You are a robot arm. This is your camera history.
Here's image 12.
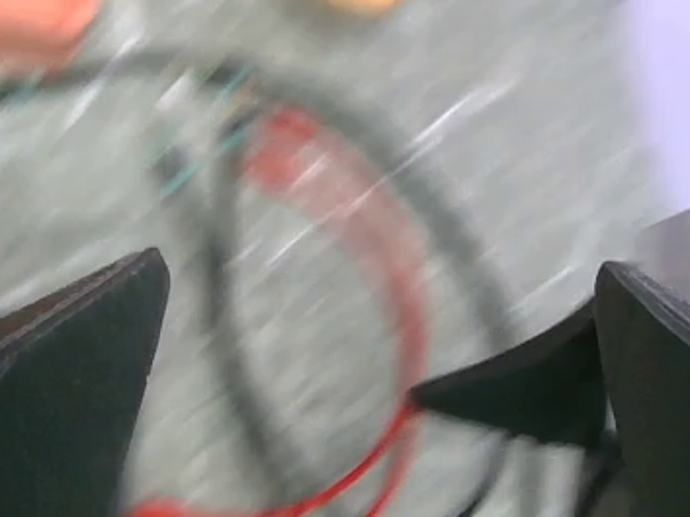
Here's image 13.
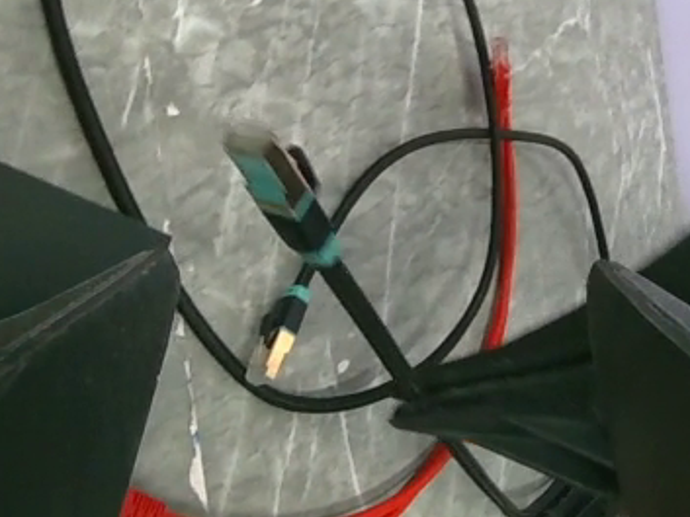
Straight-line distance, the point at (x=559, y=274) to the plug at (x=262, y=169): 40 cm.
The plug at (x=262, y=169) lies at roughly 18 cm from the camera.
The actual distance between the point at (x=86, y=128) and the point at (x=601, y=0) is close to 49 cm.
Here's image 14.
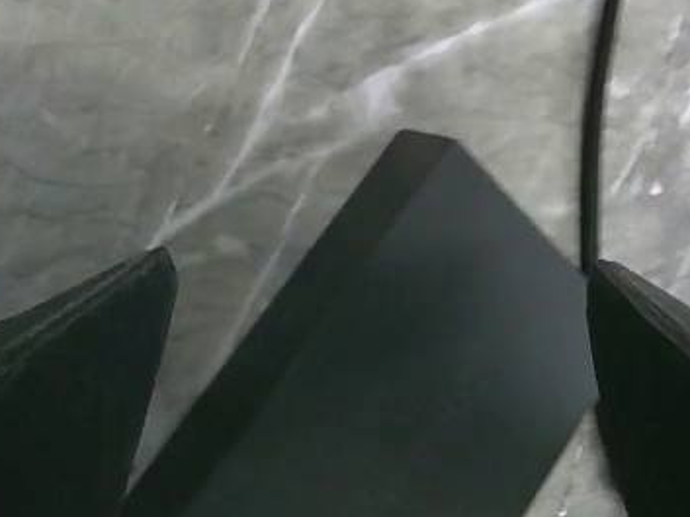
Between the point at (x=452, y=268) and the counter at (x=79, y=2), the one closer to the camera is the counter at (x=79, y=2).
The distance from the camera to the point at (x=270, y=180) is 19 cm.
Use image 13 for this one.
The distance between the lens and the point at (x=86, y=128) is 27 cm.
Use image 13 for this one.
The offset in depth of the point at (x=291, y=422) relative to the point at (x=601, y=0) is -27 cm.
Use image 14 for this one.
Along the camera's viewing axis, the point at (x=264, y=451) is 18 cm out.
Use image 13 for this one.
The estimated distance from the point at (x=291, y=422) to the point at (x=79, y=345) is 23 cm.
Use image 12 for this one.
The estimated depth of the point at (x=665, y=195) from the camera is 89 cm.
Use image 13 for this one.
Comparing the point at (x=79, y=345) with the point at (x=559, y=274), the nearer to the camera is the point at (x=79, y=345).
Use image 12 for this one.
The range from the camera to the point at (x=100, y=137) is 46 cm.
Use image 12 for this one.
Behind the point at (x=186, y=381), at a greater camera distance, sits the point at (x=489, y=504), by 12 cm.
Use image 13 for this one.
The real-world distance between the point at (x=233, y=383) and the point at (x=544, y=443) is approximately 13 cm.
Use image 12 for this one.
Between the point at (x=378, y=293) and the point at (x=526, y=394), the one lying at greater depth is the point at (x=378, y=293).
